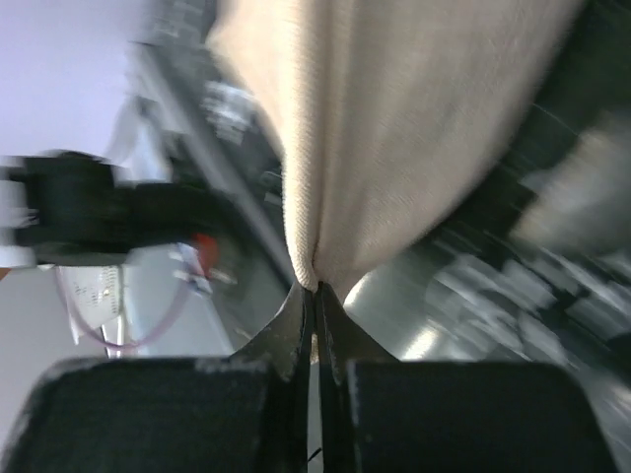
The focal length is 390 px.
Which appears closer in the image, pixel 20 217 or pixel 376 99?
pixel 376 99

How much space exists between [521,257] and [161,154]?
46.8 centimetres

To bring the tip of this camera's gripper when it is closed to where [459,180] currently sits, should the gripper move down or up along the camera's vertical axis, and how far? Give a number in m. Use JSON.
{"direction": "up", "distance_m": 0.043}

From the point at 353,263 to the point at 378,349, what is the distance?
63mm

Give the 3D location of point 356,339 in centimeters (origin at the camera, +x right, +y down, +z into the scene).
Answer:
(0.9, 2.3, 9.0)

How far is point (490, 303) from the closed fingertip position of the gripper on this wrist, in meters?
0.07

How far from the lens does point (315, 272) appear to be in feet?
0.45

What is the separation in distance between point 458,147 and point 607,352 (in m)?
0.09

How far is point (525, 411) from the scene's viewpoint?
0.103 feet

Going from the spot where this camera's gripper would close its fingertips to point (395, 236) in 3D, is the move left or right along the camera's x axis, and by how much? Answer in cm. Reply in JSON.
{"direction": "right", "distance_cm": 3.2}

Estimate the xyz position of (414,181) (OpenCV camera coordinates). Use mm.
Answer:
(37, -23, 150)

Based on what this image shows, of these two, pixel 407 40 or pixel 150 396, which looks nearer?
pixel 150 396

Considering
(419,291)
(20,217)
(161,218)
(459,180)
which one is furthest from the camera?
(161,218)

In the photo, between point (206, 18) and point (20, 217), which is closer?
point (20, 217)

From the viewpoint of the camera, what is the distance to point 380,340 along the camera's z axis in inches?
8.50

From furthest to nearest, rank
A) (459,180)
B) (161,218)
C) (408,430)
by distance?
(161,218) → (459,180) → (408,430)

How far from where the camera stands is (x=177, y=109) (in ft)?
1.45

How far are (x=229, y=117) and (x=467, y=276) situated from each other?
0.26 m

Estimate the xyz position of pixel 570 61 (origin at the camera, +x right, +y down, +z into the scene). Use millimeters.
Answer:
(84, -60, 128)

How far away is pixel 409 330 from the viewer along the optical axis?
7.77 inches

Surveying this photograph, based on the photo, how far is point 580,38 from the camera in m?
0.12

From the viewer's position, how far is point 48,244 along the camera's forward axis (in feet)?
0.89

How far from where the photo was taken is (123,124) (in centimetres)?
59.2

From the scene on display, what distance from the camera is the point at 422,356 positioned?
0.19 meters

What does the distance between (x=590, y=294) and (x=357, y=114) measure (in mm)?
101

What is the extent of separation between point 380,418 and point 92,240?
1.030 feet

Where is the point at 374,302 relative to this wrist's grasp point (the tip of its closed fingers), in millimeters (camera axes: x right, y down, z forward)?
(32, 15, 67)
